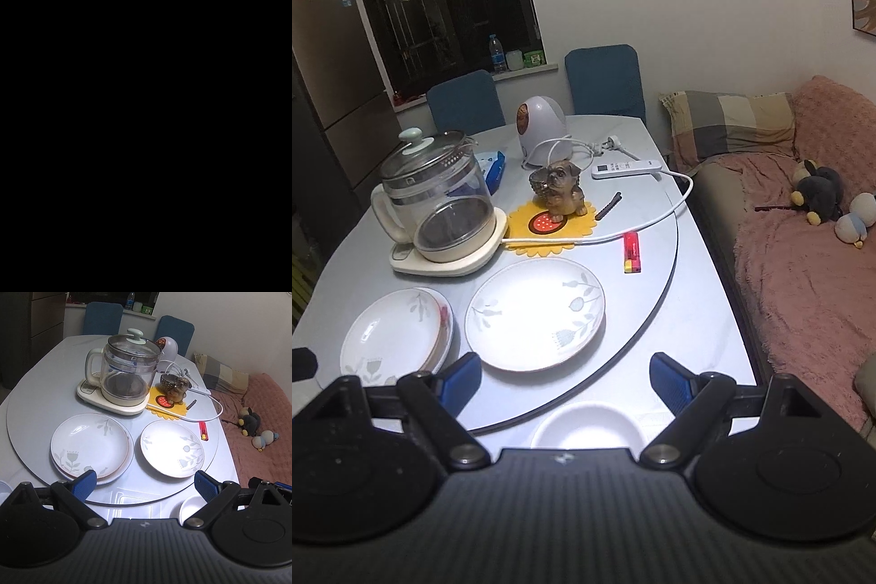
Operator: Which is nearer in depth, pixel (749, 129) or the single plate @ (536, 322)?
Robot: the single plate @ (536, 322)
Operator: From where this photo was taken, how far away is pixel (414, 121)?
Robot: Looks like 1.56 m.
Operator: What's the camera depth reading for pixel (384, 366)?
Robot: Roughly 0.40 m from the viewpoint.
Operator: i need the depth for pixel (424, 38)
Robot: Maybe 1.27 m.
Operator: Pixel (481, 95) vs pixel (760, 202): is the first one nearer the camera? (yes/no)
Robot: no
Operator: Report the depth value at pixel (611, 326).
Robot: That's 0.43 m.
